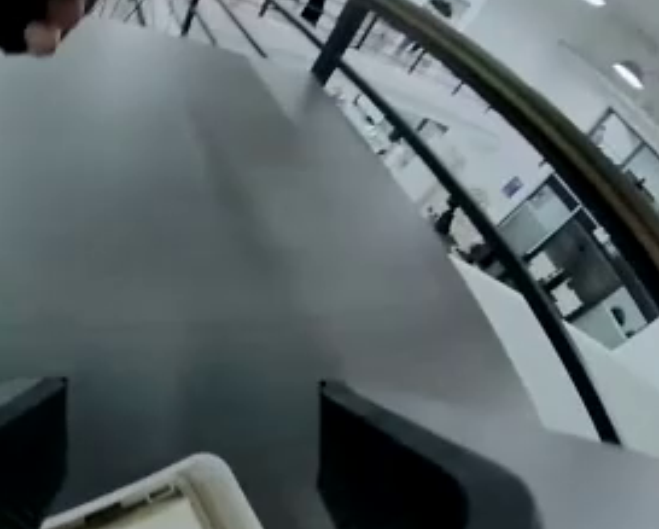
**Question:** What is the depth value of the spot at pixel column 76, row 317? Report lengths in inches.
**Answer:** 9.6 in

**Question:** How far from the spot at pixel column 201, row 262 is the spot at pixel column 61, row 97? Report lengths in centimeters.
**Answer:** 31.9 cm

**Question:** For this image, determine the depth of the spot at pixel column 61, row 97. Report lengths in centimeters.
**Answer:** 37.0 cm

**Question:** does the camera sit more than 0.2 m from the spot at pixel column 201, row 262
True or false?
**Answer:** true

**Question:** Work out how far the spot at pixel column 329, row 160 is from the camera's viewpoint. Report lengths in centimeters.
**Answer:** 66.7 cm

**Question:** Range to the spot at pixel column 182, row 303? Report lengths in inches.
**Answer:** 12.5 in

